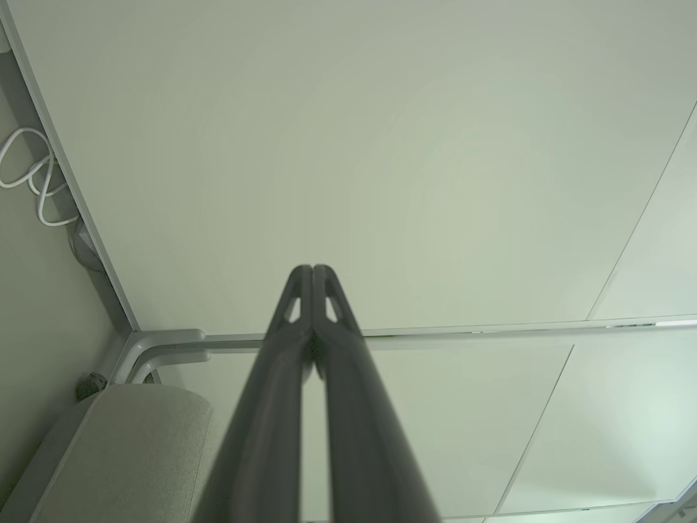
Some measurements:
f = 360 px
**Question:** Can you tell how far the spot at (581, 247) is from the camera (cm)? Just the number.
**Answer:** 81.5

**Question:** How far off is the spot at (443, 164) from whoever took this picture (cm)? Just the number.
**Answer:** 68.2

**Question:** How long would a straight line from the spot at (443, 164) to the spot at (483, 292) be (cm)? Just the number.
**Answer:** 35.1

**Question:** How far from the camera would you say the spot at (375, 27) is (cm)? Just the number.
**Answer:** 54.2

**Question:** Is the spot at (483, 292) more remote from the camera than the spot at (147, 399)? (Y/N)
**Answer:** Y.

**Question:** Camera distance of the spot at (672, 51) (cm)? Just the number.
**Answer:** 58.7

**Question:** How far from the camera would you say the spot at (436, 322) is (cm)? Just the number.
**Answer:** 92.5

